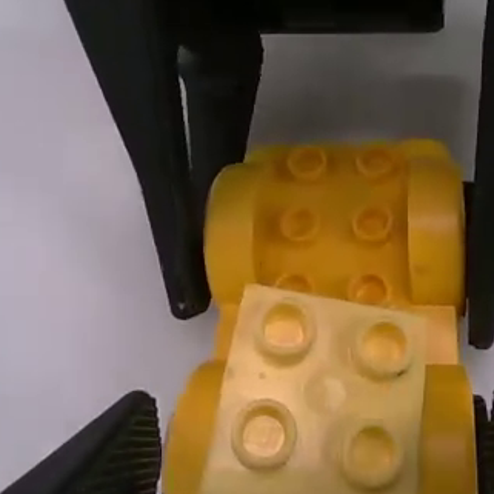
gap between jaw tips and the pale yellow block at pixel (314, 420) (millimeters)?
5 mm

